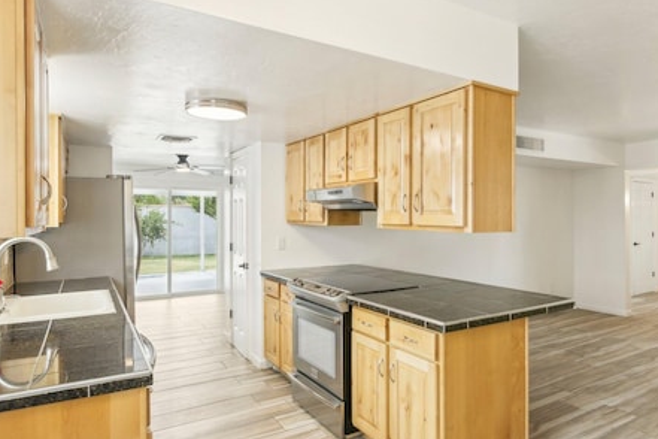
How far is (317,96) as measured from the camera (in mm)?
2609

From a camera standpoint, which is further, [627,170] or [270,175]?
[627,170]

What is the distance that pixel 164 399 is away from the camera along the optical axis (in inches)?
144

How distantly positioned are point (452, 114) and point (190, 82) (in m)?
1.43

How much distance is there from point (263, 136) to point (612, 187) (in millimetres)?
5055

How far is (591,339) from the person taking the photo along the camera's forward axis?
4770 millimetres

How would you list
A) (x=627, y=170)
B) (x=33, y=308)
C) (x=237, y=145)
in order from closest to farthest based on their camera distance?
(x=33, y=308)
(x=237, y=145)
(x=627, y=170)

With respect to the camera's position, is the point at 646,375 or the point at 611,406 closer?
the point at 611,406

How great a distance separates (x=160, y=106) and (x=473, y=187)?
211cm

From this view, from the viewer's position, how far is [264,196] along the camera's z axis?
14.4 ft

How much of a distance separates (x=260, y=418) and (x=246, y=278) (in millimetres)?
1587

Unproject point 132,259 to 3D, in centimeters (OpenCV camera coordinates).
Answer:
(-180, 36, 431)

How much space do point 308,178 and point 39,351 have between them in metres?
2.57

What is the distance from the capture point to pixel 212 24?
1.63 m

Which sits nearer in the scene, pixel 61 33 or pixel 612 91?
pixel 61 33

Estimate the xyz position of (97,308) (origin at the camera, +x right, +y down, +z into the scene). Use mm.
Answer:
(-1381, 536, 2841)

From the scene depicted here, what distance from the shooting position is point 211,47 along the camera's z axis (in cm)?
188

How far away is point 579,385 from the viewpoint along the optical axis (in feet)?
11.4

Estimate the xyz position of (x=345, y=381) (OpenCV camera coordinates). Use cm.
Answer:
(12, 104, 283)

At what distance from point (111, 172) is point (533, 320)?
553 cm

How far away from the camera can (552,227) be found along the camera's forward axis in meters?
6.31

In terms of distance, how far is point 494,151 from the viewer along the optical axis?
2.26 metres

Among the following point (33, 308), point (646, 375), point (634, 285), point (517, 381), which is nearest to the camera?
point (517, 381)
